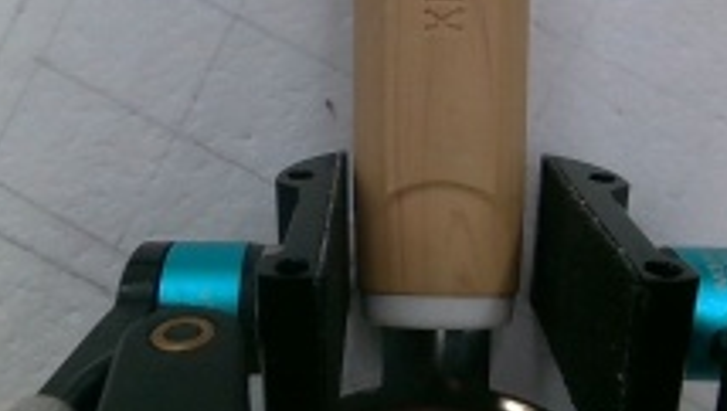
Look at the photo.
camera to the handle seen at <443, 28> distance pls
roughly 8.3 cm
What's the straight distance from point <66, 110> over to the handle seen at <443, 28>?
roughly 6.2 cm
Which is nearest the camera out of point <161, 45> and point <616, 388>?
point <616, 388>
